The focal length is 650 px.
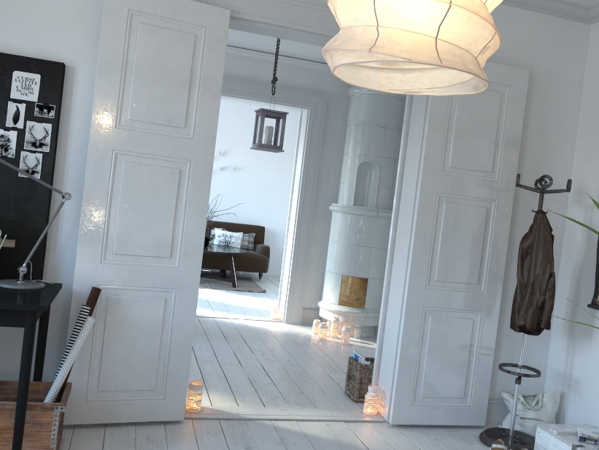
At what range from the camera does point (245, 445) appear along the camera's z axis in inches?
138

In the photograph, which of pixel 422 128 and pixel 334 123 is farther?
pixel 334 123

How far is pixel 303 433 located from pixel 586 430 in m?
1.62

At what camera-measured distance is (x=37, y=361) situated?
133 inches

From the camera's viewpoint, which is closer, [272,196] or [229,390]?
[229,390]

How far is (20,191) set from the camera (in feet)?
11.3

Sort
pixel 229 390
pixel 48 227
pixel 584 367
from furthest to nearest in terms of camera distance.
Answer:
pixel 229 390, pixel 584 367, pixel 48 227

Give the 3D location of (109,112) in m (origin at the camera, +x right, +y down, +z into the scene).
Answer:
(-0.99, -0.59, 3.42)

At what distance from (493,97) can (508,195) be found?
63cm

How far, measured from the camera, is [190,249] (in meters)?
3.65

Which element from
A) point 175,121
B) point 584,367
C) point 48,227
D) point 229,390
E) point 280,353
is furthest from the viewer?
point 280,353

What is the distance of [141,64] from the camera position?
3.46 metres

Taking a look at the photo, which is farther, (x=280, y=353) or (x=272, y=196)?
(x=272, y=196)

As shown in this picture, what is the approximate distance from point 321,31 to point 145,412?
7.85 feet

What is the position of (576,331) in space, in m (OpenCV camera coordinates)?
(1.79, 0.69, 4.12)

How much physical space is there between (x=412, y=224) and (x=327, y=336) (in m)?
2.76

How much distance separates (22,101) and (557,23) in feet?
10.9

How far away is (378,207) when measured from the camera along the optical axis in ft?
21.7

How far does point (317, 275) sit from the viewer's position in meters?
7.10

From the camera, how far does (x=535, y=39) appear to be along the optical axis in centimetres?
419

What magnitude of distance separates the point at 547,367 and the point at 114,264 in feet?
9.58

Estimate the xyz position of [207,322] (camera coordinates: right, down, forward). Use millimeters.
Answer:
(-927, 984, 6593)

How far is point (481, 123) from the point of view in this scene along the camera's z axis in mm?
4040
